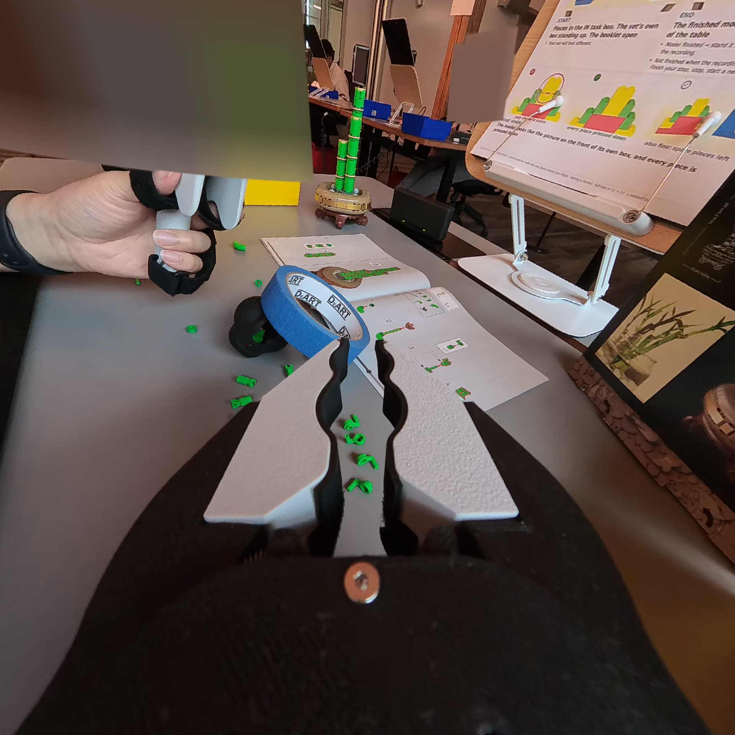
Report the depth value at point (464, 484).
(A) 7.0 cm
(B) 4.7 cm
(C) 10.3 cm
A
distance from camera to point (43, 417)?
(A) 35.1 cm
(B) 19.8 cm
B
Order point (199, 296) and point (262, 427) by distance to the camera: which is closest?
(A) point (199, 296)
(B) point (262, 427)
B
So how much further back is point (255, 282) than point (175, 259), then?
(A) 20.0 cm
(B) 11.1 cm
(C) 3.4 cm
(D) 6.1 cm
B
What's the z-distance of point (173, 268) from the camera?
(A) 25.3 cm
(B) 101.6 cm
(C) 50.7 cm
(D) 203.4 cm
A
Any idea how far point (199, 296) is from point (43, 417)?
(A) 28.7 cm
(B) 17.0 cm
B
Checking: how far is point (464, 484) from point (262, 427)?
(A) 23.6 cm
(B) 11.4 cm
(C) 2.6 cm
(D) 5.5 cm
D
